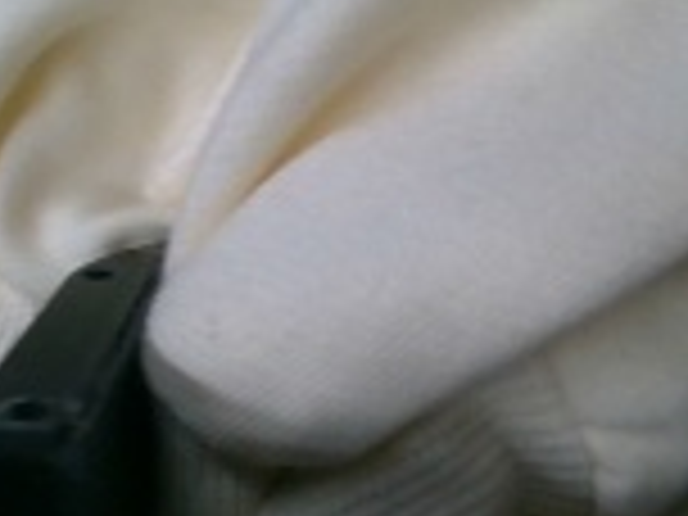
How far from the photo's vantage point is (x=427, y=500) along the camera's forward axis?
7.9cm

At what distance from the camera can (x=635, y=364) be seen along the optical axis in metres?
0.076

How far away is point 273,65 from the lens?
81 millimetres

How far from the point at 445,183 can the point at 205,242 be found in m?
0.022

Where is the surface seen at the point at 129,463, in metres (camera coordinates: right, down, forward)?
(-0.017, 0.017, 0.080)

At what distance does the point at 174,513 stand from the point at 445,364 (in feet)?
0.095

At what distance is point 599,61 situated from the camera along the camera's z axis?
7.3 cm

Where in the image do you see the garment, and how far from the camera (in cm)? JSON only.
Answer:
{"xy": [654, 88], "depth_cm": 7.1}

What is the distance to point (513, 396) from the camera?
0.257 feet

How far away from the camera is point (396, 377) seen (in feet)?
0.246

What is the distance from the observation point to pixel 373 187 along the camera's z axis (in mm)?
77

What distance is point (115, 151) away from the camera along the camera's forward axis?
0.113 metres

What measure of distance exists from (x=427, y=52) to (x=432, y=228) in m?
0.015

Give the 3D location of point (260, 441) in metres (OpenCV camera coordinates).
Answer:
(-0.007, 0.015, 0.080)
